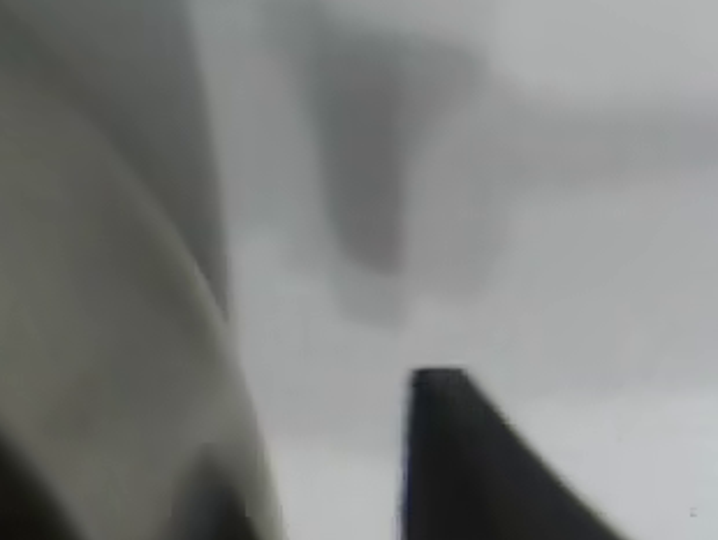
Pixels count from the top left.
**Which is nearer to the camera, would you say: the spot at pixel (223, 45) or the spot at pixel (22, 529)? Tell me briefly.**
That would be the spot at pixel (22, 529).

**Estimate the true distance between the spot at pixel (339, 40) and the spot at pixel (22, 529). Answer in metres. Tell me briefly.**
I get 0.075 metres.

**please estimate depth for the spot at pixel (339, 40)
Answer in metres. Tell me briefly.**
Estimated at 0.142 metres.

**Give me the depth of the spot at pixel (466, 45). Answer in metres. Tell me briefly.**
Maybe 0.141 metres.

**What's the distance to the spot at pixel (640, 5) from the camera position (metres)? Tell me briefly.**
Approximately 0.137 metres.

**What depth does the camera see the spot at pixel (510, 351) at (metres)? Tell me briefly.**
About 0.152 metres from the camera.

